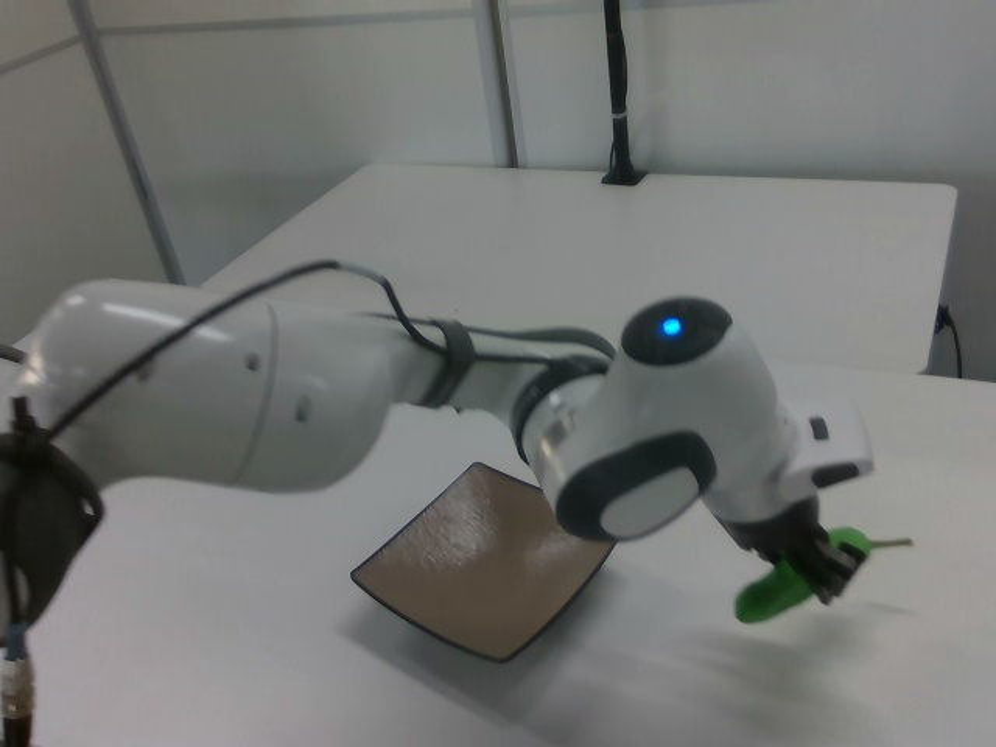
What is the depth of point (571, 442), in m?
0.626
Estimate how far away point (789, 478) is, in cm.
66.3
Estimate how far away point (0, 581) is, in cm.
42.4
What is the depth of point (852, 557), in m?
0.731
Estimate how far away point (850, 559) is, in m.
0.731
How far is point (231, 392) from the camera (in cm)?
48.7
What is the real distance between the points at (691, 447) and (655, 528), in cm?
6.4
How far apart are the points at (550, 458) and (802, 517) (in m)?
0.215
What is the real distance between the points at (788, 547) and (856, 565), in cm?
5.7
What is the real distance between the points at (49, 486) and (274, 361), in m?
0.123
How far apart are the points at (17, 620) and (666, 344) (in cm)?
38.8
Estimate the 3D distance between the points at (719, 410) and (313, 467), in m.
0.260
